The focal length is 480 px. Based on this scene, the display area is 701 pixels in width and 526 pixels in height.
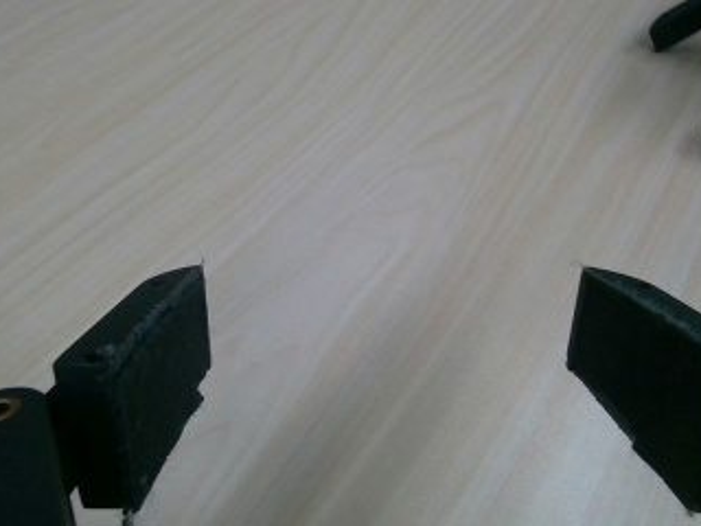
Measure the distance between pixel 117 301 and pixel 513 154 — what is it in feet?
0.72

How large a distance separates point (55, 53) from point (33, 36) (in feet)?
0.09

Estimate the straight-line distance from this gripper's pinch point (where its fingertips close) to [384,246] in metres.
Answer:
0.12

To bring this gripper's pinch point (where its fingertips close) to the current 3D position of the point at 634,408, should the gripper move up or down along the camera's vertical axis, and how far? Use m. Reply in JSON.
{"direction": "down", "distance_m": 0.018}

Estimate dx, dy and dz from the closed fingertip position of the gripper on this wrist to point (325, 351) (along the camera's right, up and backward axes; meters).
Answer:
(-0.021, -0.032, -0.093)

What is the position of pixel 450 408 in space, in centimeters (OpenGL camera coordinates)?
(4.1, -6.0, -19.6)

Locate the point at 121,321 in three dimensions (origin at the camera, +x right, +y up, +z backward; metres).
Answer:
(-0.035, -0.009, -0.072)

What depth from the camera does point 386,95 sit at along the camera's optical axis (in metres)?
0.29

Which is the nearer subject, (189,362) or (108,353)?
(108,353)

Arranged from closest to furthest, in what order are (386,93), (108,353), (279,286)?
(108,353), (279,286), (386,93)

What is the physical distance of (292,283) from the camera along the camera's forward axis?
0.726ft

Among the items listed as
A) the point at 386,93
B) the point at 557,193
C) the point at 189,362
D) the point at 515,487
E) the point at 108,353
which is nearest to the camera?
the point at 108,353

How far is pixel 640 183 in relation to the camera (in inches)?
10.29

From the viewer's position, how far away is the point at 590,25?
0.33 meters

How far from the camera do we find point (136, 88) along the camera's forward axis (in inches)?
11.11

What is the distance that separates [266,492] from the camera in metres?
0.18

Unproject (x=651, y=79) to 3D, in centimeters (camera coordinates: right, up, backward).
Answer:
(19.5, 11.8, -30.6)

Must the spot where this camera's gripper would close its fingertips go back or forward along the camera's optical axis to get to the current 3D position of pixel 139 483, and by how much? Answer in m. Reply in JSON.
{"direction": "back", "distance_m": 0.044}

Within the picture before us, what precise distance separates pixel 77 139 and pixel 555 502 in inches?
11.45

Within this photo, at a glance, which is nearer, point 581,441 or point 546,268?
point 581,441

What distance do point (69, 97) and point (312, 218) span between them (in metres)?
0.17

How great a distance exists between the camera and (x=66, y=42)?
0.30 m

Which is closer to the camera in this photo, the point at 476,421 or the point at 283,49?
the point at 476,421

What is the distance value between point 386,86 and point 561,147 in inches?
4.31

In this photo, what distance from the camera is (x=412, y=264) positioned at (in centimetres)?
22.9

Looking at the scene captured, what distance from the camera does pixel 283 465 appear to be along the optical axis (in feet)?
0.60
